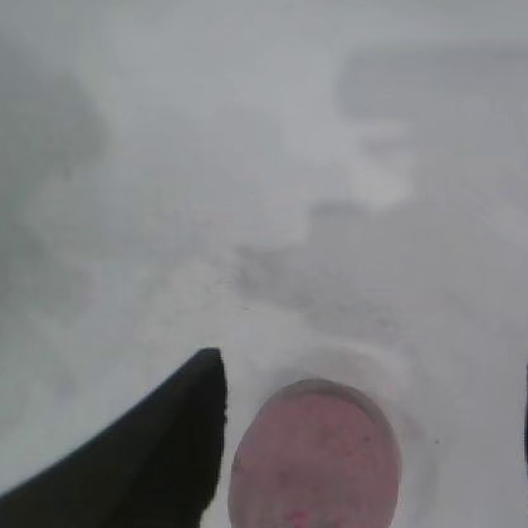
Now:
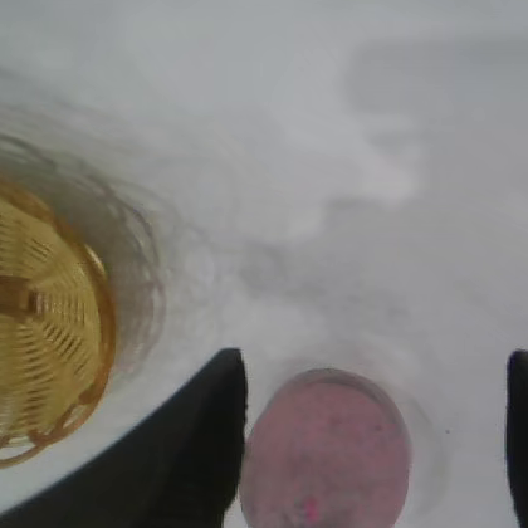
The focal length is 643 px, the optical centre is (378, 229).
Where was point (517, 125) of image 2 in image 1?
[507, 130]
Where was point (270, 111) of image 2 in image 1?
[257, 116]
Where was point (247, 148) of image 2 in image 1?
[233, 154]
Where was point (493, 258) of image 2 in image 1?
[483, 264]
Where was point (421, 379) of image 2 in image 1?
[411, 387]
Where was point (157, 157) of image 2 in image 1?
[141, 163]
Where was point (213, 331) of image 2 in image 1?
[198, 340]
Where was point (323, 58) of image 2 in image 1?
[311, 63]
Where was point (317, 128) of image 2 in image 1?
[305, 134]
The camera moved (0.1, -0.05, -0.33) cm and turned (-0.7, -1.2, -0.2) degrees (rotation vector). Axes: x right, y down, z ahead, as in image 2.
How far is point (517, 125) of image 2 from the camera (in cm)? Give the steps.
In image 1: (507, 130)
Lens distortion: small
With the camera's turn undone = (507, 130) rotated by (0.7, 1.2, 0.2) degrees = (522, 122)
Shift in x = 522 - 517 = 5 px, too small to triangulate
Depth by eye ≈ 23.4 cm
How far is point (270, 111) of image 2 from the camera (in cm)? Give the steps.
In image 1: (257, 116)
Lens distortion: small
With the camera's turn undone = (257, 116) rotated by (0.7, 1.2, 0.2) degrees = (271, 108)
Shift in y = 108 - 111 = -3 px, too small to triangulate
Depth by eye ≈ 24.3 cm
